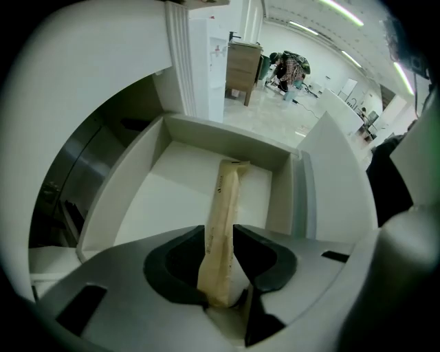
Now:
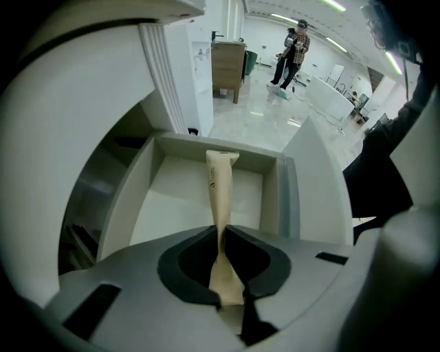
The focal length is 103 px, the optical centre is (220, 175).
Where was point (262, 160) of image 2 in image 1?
[274, 155]
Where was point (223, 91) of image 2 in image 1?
[234, 92]
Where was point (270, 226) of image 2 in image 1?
[280, 225]
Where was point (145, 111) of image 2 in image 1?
[157, 90]
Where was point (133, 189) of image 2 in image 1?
[132, 168]
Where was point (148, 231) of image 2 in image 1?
[141, 217]
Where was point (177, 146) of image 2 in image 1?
[186, 130]
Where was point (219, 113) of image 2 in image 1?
[229, 113]
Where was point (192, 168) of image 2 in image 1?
[198, 155]
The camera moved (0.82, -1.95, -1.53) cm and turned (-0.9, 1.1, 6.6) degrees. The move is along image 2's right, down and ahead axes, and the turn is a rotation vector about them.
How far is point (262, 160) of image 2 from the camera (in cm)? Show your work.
Match in image 1: (274, 155)
Lens distortion: too large to triangulate
Estimated depth ~ 16.7 cm
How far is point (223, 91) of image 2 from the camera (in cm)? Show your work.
Match in image 1: (234, 92)
Lens distortion: too large to triangulate
Estimated depth ~ 138.2 cm
